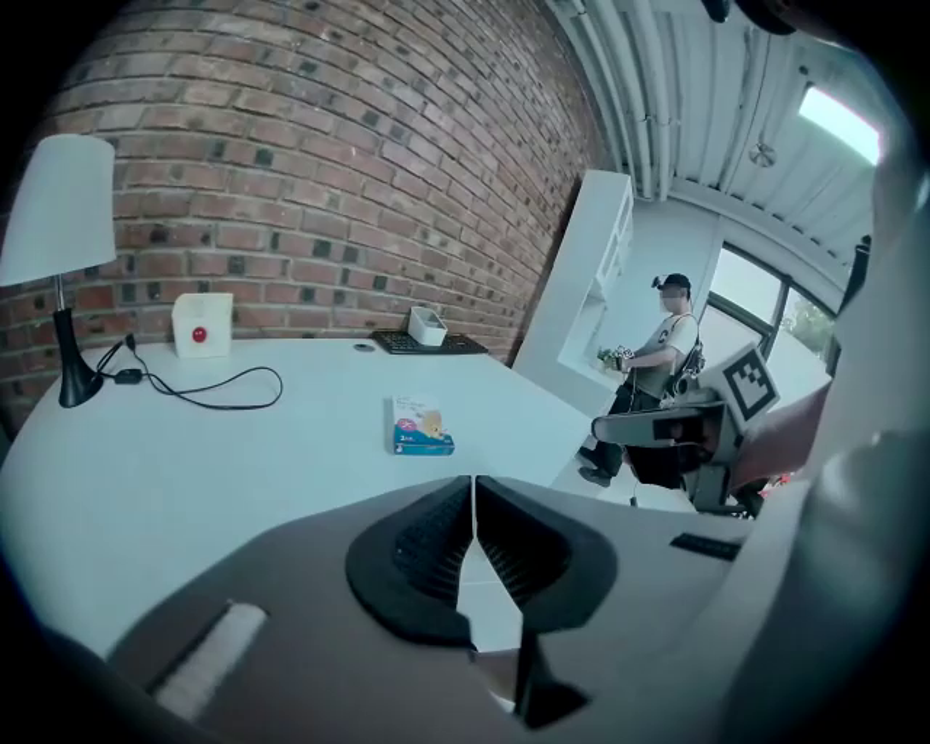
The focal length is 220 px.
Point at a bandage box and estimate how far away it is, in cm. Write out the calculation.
Position in the image: (417, 430)
Endpoints: (393, 425), (442, 425)
Apparent size = 442 - 393 = 49 px
Actual size: about 7.7 cm
Depth = focal length * actual size / apparent size = 220 * 7.7 / 49 = 34.6 cm
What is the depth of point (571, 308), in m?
1.113
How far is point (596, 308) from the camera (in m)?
1.595
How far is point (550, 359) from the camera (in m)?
1.217
